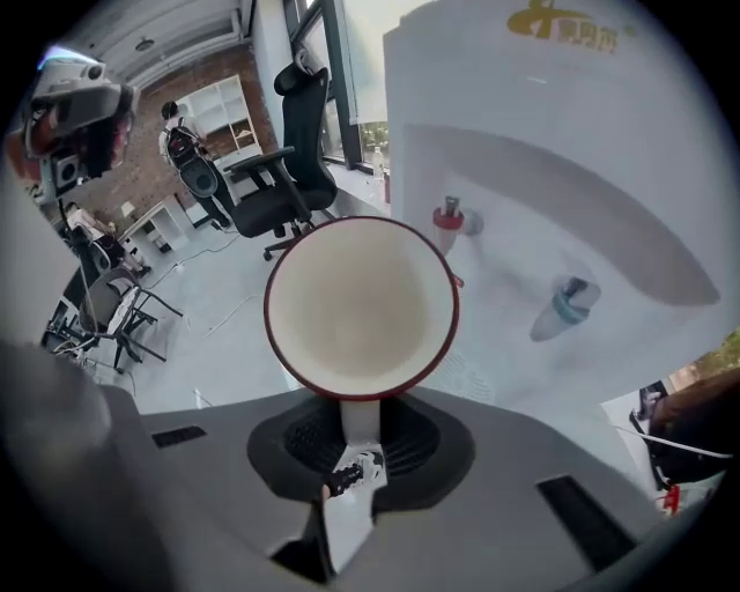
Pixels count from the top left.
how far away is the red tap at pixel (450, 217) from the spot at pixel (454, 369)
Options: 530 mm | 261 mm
261 mm
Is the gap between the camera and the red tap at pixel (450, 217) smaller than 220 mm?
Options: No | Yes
Yes
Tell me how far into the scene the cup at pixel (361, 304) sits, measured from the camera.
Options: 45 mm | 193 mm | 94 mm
94 mm
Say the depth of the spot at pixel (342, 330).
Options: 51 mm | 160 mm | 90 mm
90 mm
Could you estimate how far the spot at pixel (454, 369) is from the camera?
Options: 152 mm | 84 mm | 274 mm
274 mm
